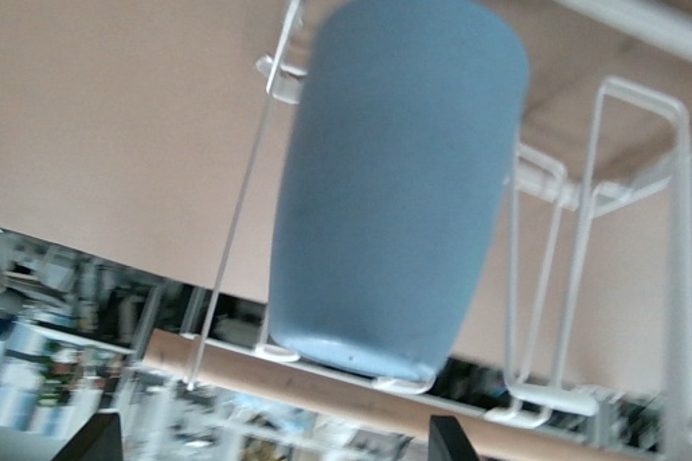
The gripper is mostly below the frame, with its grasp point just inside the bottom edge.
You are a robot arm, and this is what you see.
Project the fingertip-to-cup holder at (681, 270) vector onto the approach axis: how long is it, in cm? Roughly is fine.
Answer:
7 cm in the pointing direction.
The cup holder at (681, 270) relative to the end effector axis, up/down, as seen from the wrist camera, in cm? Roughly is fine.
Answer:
Go 5 cm up.
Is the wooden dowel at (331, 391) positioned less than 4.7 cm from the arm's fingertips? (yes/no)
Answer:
yes
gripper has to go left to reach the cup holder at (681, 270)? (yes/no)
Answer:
no
